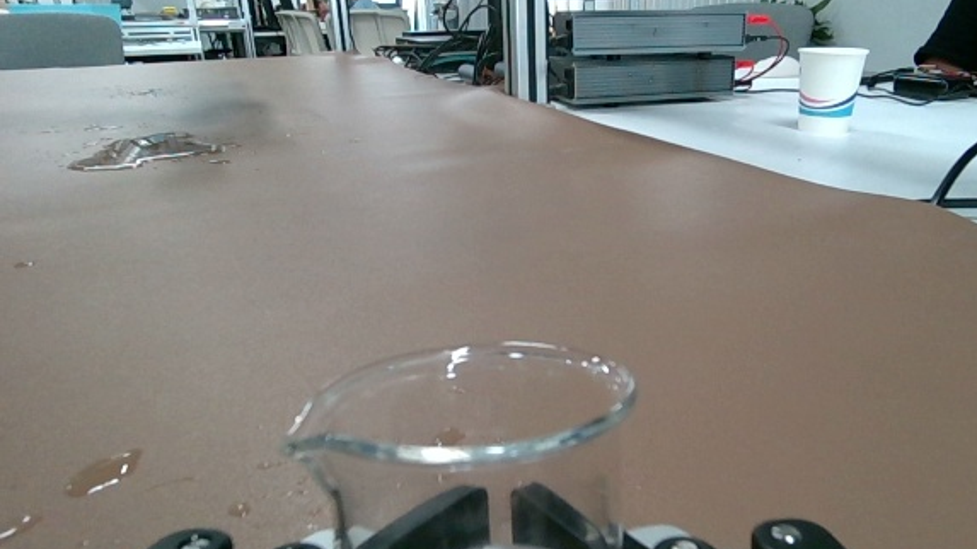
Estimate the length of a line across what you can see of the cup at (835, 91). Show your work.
Real size ≈ 5.5 cm
Edge pixels: (800, 91), (856, 91)
Size in pixels = 856 − 800 = 56 px
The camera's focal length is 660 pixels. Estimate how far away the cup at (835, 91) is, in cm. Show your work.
Depth = focal length × real size / size in pixels = 660 × 5.5 / 56 = 64.8 cm
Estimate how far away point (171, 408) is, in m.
0.219
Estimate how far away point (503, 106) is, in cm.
80.4
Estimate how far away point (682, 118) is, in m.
0.793
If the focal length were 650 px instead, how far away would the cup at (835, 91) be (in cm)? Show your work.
Depth = focal length × real size / size in pixels = 650 × 5.5 / 56 = 63.8 cm
